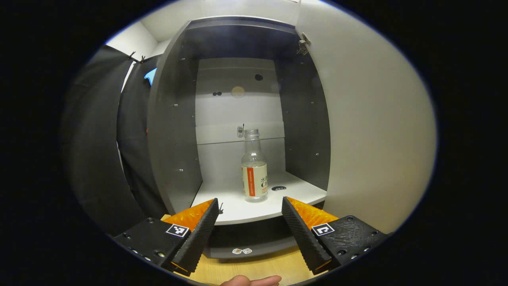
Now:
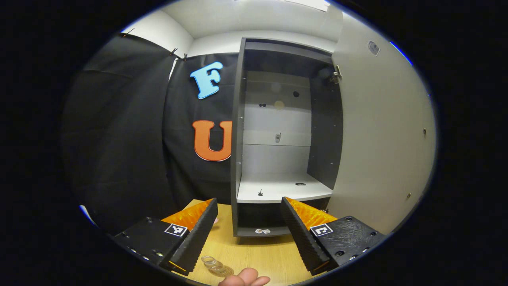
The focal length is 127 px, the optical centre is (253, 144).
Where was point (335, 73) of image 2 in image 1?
[301, 41]
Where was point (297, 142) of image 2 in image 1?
[267, 133]
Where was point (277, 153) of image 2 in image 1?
[242, 152]
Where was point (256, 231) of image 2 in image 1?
[234, 251]
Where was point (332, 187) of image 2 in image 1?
[325, 187]
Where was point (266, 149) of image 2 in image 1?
[227, 148]
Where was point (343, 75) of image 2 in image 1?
[311, 40]
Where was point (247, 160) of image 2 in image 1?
[206, 165]
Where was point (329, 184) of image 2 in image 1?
[320, 184]
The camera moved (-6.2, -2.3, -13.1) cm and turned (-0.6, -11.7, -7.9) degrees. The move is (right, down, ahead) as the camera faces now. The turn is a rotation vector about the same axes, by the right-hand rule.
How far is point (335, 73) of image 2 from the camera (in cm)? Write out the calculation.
Same point in image 1: (301, 41)
Lens distortion: too large to triangulate
Estimated depth ~ 32.9 cm
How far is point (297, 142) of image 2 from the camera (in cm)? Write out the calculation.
Same point in image 1: (267, 133)
Lens distortion: small
Without the rotation = (267, 133) rotated by (0.6, 11.7, 7.9) degrees = (296, 135)
Shift in y = 135 - 142 = -7 px, too small to triangulate
Estimated depth ~ 59.4 cm
